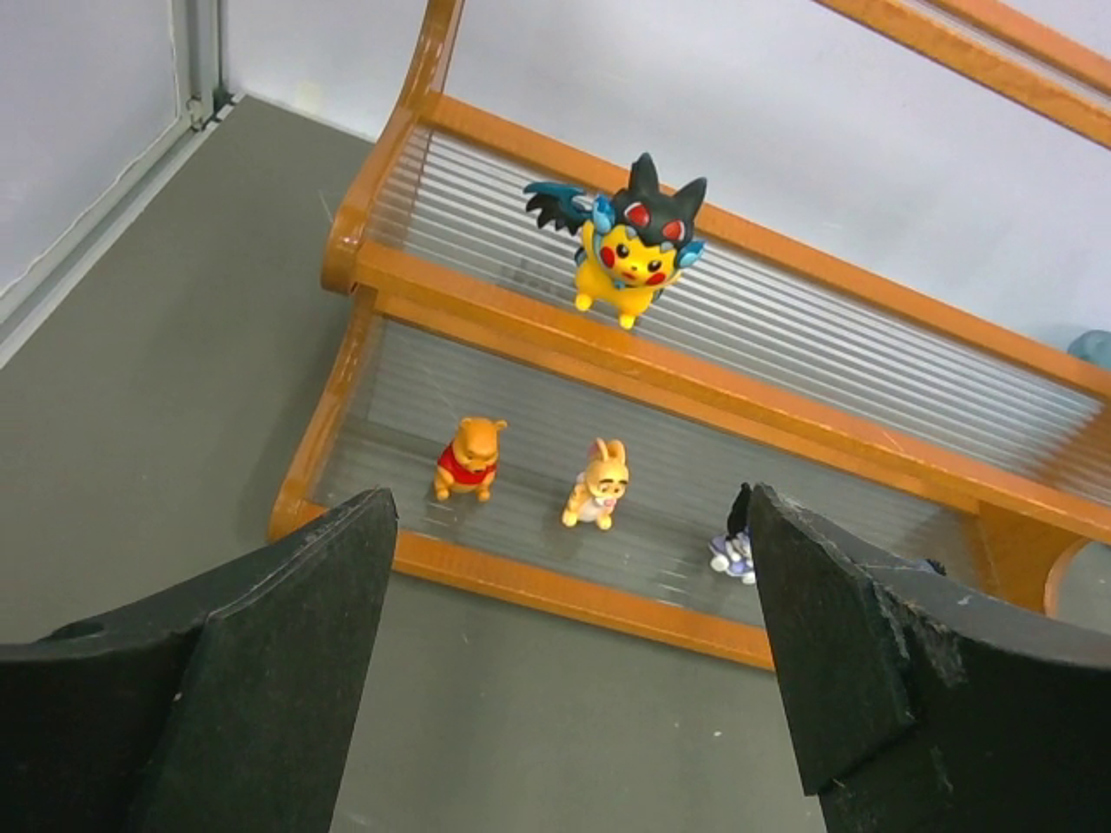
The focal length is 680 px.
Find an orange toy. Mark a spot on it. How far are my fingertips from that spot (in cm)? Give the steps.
Where the fingertips would meet: pixel (568, 505), depth: about 14.9 cm
Orange toy: pixel (469, 460), depth: about 34.6 cm
Forward = object depth - fingertip depth = 34.6 - 14.9 = 19.7 cm
Right of the fingertips: about -4.9 cm
Down from the fingertips: about 0.3 cm
Total distance = sqrt(forward^2 + right^2 + down^2) = sqrt(19.7^2 + (-4.9)^2 + 0.3^2) = 20.3 cm
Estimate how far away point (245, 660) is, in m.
0.083
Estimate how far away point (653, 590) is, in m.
0.389
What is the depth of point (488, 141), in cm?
33.8
